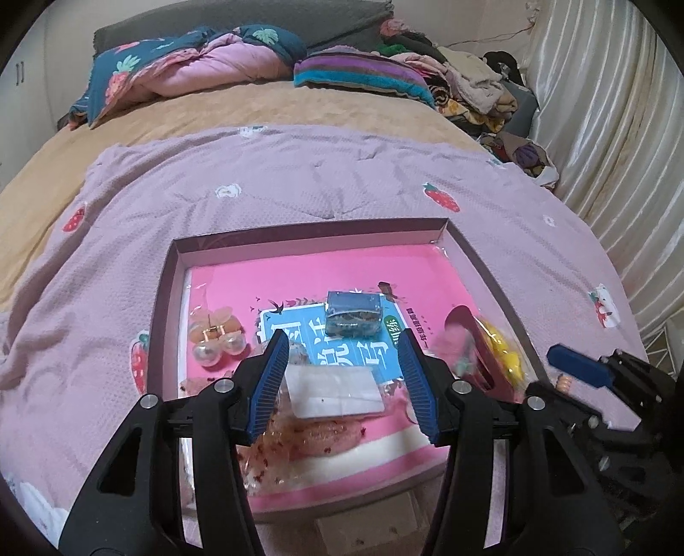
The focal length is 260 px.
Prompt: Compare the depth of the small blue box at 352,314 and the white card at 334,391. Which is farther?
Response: The small blue box lies farther out.

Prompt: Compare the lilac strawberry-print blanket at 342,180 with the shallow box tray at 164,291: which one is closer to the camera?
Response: The shallow box tray.

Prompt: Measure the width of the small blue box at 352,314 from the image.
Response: roughly 4.4 cm

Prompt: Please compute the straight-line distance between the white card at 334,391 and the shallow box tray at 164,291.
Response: My estimate is 15.6 cm.

